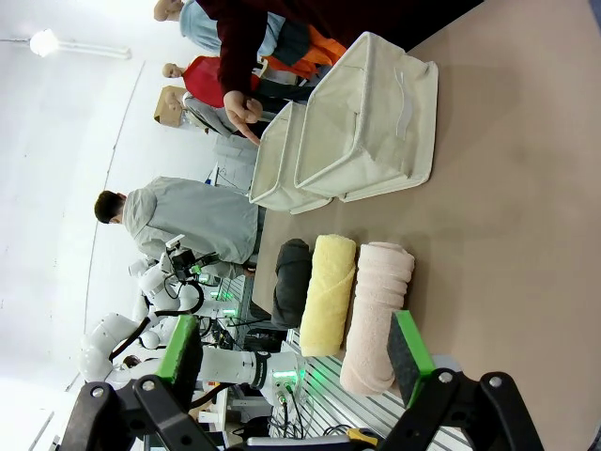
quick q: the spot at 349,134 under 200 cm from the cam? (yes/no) Yes
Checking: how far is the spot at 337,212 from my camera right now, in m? Maybe 0.740 m.
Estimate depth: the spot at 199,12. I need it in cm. 161.1 cm from the camera.
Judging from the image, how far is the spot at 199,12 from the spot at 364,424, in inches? Just about 81.3 in.
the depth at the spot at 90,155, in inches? The depth is 165.8 in.
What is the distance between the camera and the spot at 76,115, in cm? 407.6 cm.
